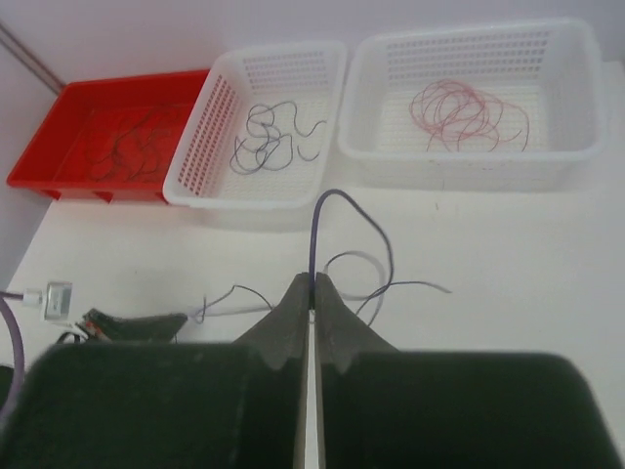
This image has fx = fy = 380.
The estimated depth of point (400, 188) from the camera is 63 centimetres.
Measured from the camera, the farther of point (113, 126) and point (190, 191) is point (113, 126).
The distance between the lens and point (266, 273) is 62 centimetres.
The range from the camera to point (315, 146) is 71 centimetres.
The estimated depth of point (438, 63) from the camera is 67 centimetres.
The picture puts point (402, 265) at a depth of 57 centimetres.
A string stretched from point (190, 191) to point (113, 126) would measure 40 centimetres.
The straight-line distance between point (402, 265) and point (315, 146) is 28 centimetres.
